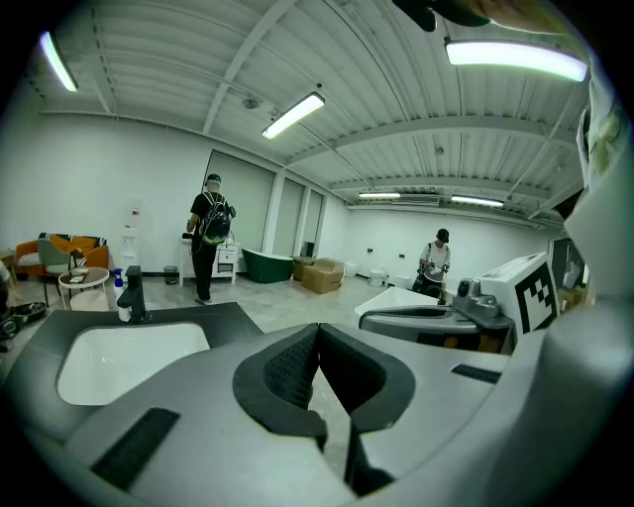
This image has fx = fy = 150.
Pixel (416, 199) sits 405.9 centimetres from the camera.
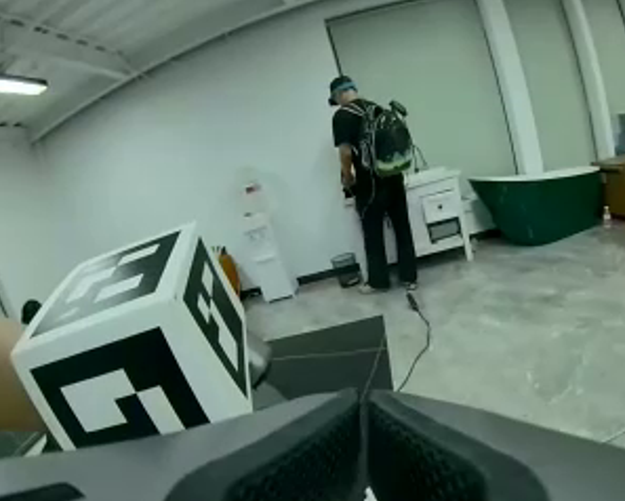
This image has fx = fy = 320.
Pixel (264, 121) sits 319.2 centimetres from the camera.
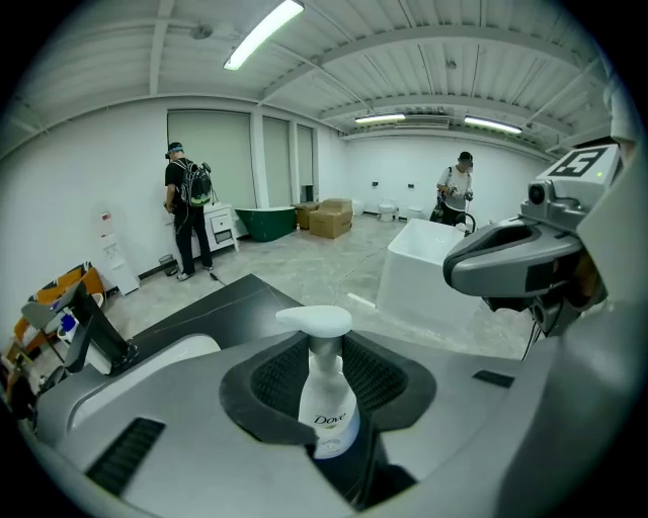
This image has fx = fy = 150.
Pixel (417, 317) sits 113.8 centimetres from the camera.
